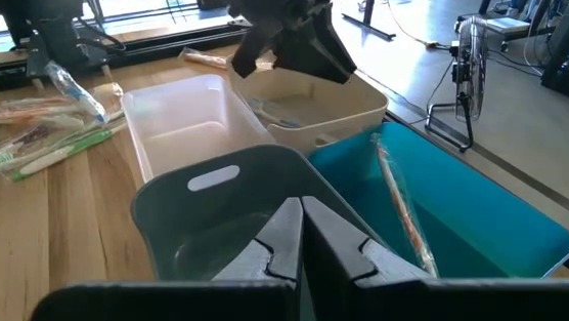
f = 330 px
Does the gap between the lens and point column 39, row 198 exceed 20cm? Write 1 for yes and 0 for no.
=> 1
In three-dimensional space, how far apart are point column 222, row 189 and point column 39, row 198 in cm? A rough figure will do.
=> 21cm
Estimate how far from the lens point column 357, row 246 is. In cm, please. A rough figure will do.
=> 7cm
Any idea how far point column 42, row 165 is from point column 343, row 268 in cm? A rough figure will do.
=> 43cm
Tell me the distance from the viewpoint to point column 222, row 189. In cm, please. A rough figure will do.
=> 30cm
is point column 343, row 268 closer than 5cm to the camera
Write 1 for yes and 0 for no.
=> 0
Point column 150, row 124 — depth in cm? A rough figure will do.
=> 42cm
Can you tell how far point column 406, row 131 is from the camera in cm? A rough figure will do.
=> 34cm
